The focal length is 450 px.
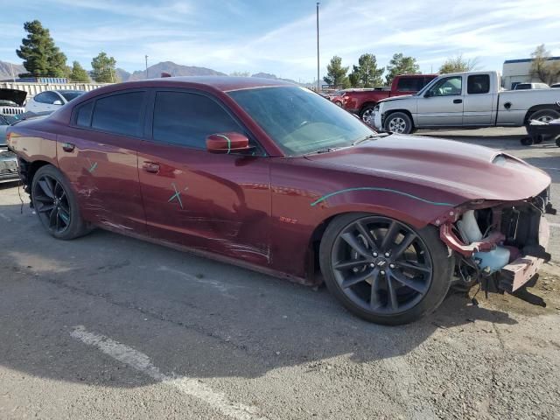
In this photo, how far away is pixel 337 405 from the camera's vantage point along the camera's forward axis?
2.27 metres

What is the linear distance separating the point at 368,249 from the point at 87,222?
3184 mm

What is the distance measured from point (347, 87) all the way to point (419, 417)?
50.8 metres

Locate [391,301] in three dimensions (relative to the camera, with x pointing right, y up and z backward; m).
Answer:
(0.72, -0.59, -2.93)

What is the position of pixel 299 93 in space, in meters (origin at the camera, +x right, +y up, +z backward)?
(0.18, 1.07, -4.14)

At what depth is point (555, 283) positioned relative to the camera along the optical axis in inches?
139

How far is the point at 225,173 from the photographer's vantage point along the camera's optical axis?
3369 millimetres

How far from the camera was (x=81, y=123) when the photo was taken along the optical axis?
177 inches

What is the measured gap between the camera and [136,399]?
237cm

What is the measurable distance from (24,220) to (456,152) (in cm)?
520

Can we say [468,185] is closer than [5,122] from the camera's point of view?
Yes

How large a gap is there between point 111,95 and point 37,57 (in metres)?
57.3

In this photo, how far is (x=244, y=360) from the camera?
105 inches

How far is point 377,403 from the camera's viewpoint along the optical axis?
2279 mm

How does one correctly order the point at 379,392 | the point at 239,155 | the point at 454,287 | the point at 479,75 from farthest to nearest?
the point at 479,75
the point at 239,155
the point at 454,287
the point at 379,392

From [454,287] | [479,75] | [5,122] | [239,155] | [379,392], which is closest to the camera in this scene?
[379,392]

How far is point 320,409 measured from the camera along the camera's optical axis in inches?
88.4

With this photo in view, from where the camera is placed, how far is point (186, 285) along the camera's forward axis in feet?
12.2

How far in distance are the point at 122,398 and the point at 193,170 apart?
1.74 metres

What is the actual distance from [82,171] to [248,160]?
2.02m

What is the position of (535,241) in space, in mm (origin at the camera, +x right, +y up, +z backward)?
(1724, -209, -3037)

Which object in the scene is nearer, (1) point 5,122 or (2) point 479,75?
(1) point 5,122

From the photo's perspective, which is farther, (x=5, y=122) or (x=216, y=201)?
(x=5, y=122)
